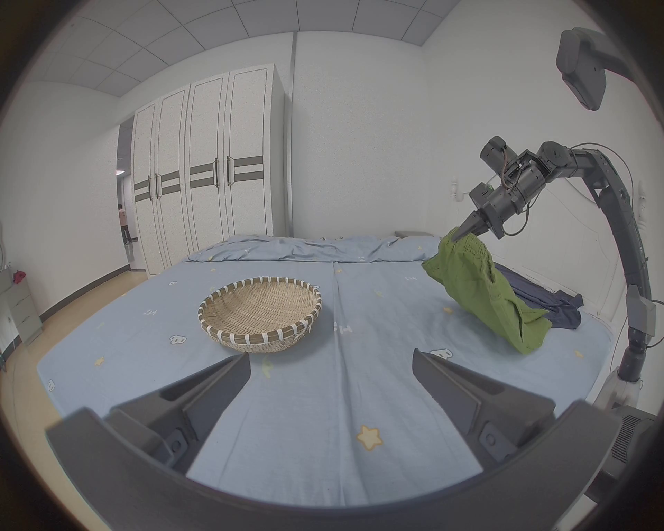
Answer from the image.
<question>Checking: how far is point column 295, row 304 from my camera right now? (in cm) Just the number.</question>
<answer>47.5</answer>
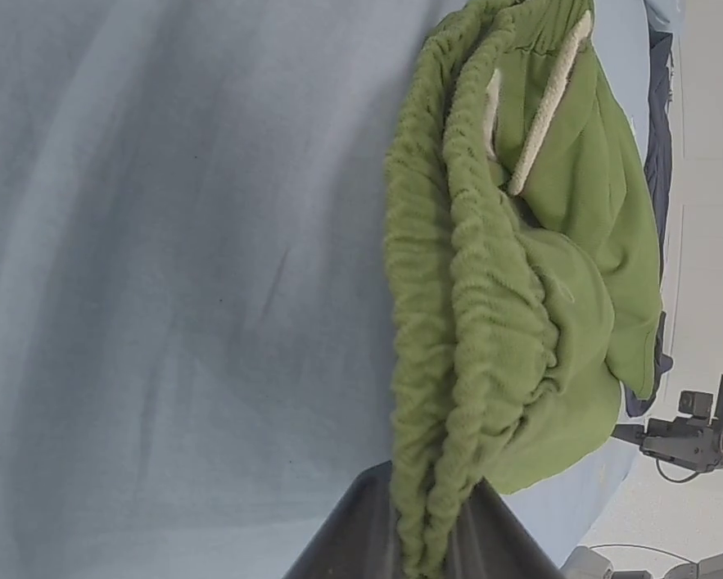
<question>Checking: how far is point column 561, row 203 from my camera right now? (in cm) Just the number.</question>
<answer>17.6</answer>
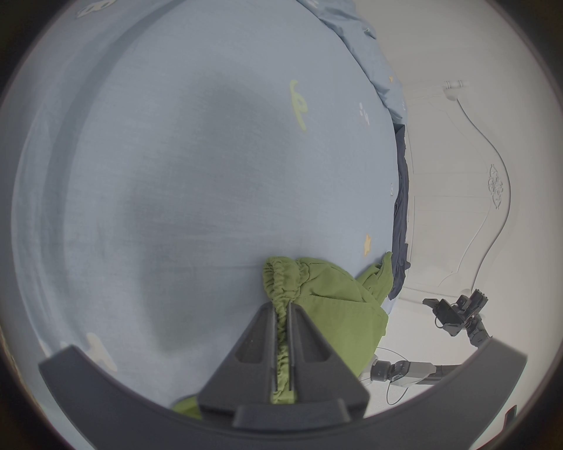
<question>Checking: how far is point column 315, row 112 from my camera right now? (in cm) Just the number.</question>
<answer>12.6</answer>
